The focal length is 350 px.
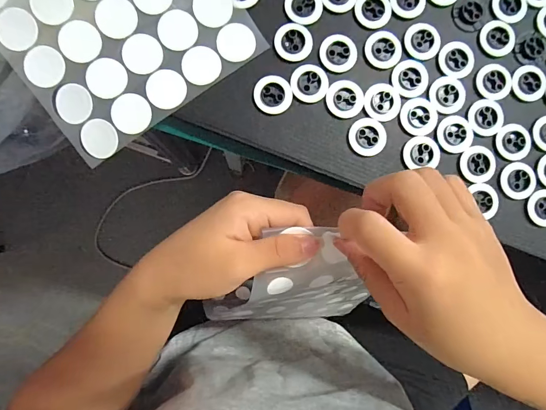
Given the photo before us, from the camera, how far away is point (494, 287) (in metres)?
0.177

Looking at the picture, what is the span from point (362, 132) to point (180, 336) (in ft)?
0.944

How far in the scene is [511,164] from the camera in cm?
27.3

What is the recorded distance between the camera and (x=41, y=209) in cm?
97.0

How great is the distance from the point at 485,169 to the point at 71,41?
0.321 m

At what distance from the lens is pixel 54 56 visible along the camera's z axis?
0.248 metres

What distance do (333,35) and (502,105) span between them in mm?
142

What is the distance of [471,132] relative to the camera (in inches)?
10.56

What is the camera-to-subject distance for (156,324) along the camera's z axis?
0.237 metres

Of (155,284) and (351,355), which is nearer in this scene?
(155,284)

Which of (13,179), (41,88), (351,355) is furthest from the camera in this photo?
(13,179)

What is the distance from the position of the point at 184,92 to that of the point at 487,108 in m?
0.232

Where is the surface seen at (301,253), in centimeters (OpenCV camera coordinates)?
(1.7, 3.0, 21.3)

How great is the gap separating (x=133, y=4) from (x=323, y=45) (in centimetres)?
14.0

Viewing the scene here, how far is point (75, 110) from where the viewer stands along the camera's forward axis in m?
0.255

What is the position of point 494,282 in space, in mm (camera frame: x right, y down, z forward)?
(112, 39, 177)

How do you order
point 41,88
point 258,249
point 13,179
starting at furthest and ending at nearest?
point 13,179, point 41,88, point 258,249

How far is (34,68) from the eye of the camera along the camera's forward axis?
0.248m

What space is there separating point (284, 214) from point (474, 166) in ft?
0.527

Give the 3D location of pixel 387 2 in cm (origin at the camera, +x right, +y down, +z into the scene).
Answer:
(8.8, -15.5, 26.8)

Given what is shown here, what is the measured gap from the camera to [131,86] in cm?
25.3

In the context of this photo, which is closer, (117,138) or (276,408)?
(276,408)
